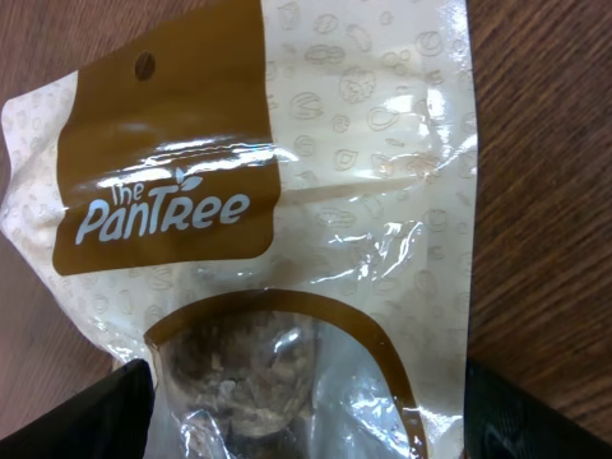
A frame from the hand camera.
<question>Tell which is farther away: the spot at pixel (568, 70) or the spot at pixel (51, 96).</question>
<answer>spot at pixel (51, 96)</answer>
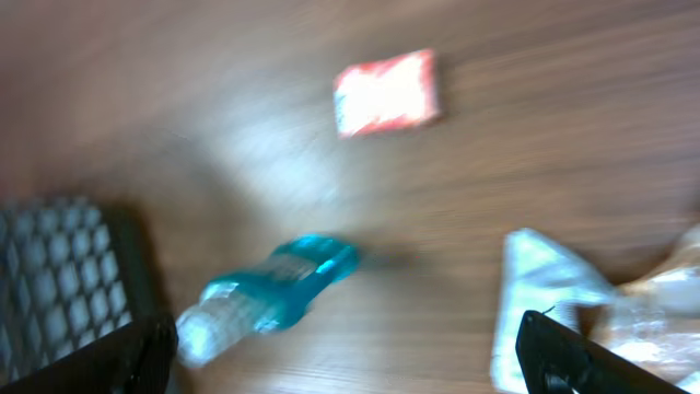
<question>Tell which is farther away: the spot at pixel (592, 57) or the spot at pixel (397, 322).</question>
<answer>spot at pixel (397, 322)</answer>
